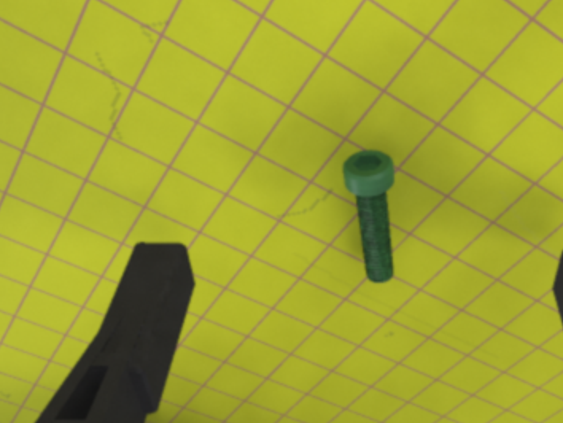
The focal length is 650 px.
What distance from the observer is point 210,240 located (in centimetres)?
13.9

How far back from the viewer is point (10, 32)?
11.2cm

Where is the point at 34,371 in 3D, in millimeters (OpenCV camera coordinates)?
(-62, 41, 173)

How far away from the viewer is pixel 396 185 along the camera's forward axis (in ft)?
0.409

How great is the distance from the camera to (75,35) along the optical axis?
111 mm

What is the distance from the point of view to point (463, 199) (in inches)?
4.94

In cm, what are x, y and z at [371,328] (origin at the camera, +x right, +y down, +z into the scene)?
(2.2, 2.8, 15.3)

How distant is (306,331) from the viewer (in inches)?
6.11

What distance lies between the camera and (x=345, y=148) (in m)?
0.120

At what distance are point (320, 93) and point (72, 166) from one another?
0.050m

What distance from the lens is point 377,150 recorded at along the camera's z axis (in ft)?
0.393
